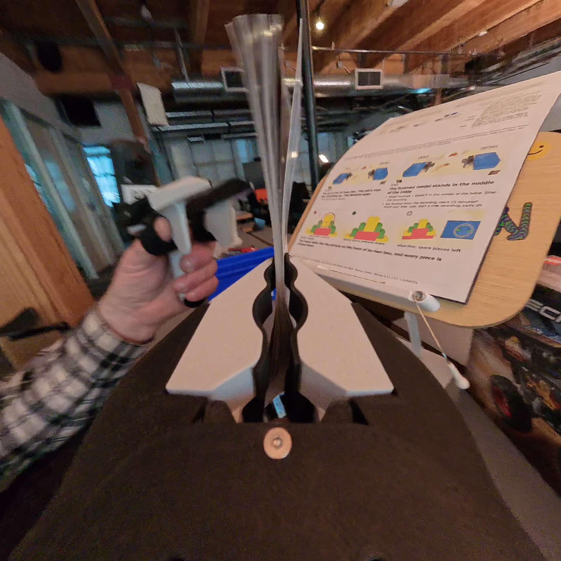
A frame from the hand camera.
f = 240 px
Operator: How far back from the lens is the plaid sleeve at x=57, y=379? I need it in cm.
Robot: About 28 cm
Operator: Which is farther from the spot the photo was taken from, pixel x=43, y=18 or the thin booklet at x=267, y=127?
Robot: Pixel x=43, y=18
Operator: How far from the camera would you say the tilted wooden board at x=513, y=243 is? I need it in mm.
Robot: About 232 mm
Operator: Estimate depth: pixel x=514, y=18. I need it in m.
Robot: About 4.07 m
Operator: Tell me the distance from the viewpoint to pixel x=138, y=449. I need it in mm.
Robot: About 51 mm
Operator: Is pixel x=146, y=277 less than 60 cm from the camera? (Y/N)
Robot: Y
